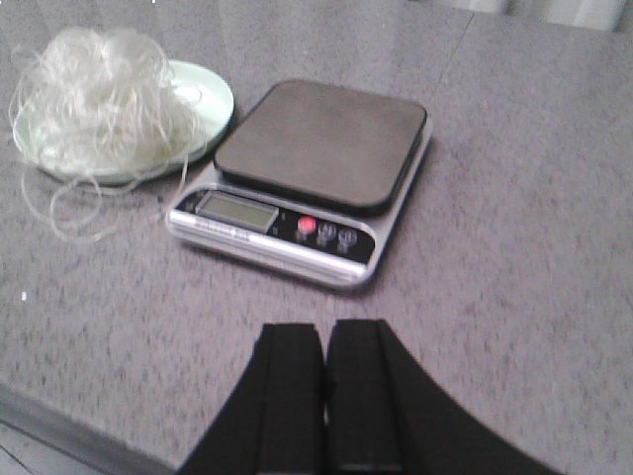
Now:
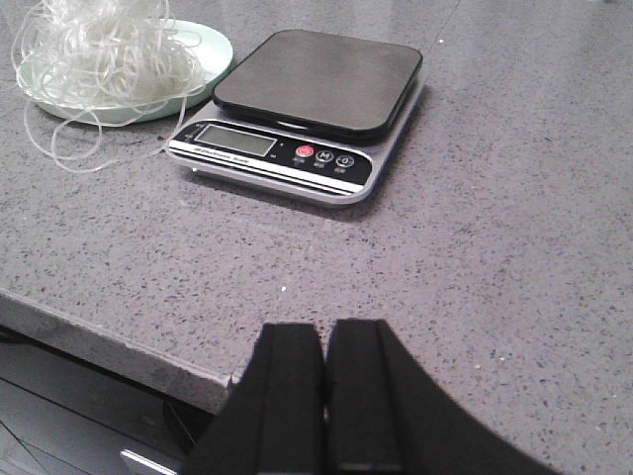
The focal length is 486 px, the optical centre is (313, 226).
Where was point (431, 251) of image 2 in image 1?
[435, 336]
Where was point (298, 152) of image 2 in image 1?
[300, 226]
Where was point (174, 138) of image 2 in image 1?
[175, 207]
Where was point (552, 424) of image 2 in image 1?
out of view
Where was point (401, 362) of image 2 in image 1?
on the gripper
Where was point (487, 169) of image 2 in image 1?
[491, 237]
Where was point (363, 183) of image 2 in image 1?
[366, 262]
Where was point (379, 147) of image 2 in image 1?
[382, 218]
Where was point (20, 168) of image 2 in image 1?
[18, 236]
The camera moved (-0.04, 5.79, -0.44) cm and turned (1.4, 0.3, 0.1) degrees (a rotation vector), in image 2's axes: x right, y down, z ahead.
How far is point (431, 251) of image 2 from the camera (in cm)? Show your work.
In image 1: (435, 336)
Lens distortion: small
With the camera's turn undone = (435, 336) rotated by (-1.4, -0.3, -0.1) degrees = (433, 348)
Shift in y = 348 - 251 = 97 px
Pixels from centre = 348 - 226 = 122 px
Depth = (focal length * move down - pixels from centre * move ahead) / shift = (486 * 5.79 - 122 * (-0.44)) / 97 = (2813.94 - (-53.68)) / 97 = 2867.62 / 97 = 29.6 cm
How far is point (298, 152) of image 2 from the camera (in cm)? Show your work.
In image 1: (300, 226)
Lens distortion: small
With the camera's turn undone = (300, 226) rotated by (-1.4, -0.3, -0.1) degrees = (297, 238)
Shift in y = 238 - 152 = 86 px
Pixels from centre = 238 - 226 = 12 px
Depth = (focal length * move down - pixels from centre * move ahead) / shift = (486 * 5.79 - 12 * (-0.44)) / 86 = (2813.94 - (-5.28)) / 86 = 2819.22 / 86 = 32.8 cm
